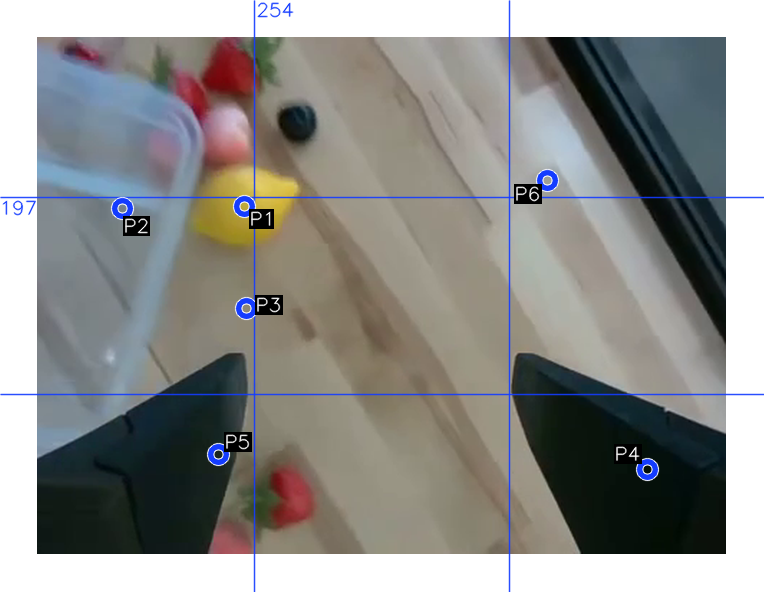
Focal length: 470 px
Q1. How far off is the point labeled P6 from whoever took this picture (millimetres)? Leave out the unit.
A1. 352

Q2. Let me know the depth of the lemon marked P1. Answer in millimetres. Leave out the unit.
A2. 249

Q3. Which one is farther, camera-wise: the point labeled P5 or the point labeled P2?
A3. point labeled P2

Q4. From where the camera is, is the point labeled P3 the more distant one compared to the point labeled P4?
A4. yes

